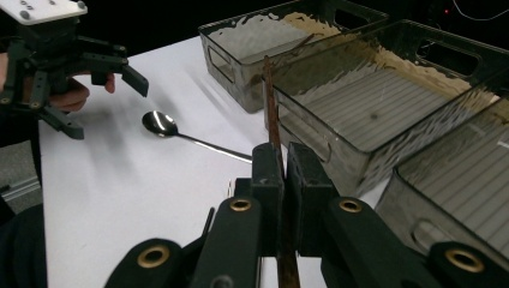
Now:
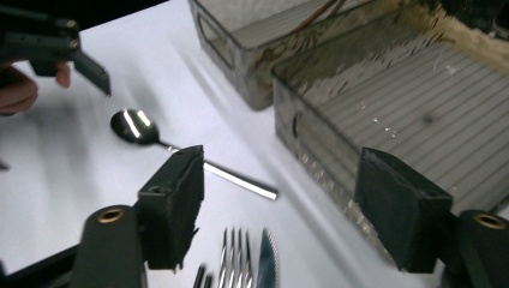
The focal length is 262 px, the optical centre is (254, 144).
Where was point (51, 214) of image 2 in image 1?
[97, 181]
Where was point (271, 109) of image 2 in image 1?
[262, 111]
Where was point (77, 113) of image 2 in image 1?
[112, 116]
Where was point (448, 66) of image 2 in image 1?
[389, 84]
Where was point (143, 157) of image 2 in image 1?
[166, 144]
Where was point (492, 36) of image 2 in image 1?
[417, 64]
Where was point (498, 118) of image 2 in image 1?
[421, 115]
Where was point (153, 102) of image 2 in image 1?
[172, 108]
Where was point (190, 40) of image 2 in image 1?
[199, 67]
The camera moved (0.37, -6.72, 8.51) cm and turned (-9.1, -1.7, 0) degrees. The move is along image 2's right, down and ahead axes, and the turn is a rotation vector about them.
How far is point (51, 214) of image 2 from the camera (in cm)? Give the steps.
Same point in image 1: (97, 181)
Lens distortion: small
Without the rotation = (97, 181) rotated by (9.1, 1.7, 0) degrees = (109, 139)
Shift in y = 139 - 214 = -75 px
Pixels from centre = 139 - 144 = -5 px
Depth = (focal length * move down - pixels from centre * move ahead) / shift = (262 * (-6.72) - (-5) * 8.51) / (-75) = (-1760.64 - (-42.55)) / (-75) = -1718.09 / (-75) = 22.9 cm
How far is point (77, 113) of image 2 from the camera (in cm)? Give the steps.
Same point in image 1: (112, 116)
Lens distortion: small
Without the rotation = (112, 116) rotated by (9.1, 1.7, 0) degrees = (118, 74)
Shift in x = 118 - 77 = 41 px
Pixels from centre = 118 - 254 = -136 px
Depth = (focal length * move right - pixels from centre * move ahead) / shift = (262 * 0.37 - (-136) * 8.51) / 41 = (96.94 - (-1157.36)) / 41 = 1254.3 / 41 = 30.6 cm
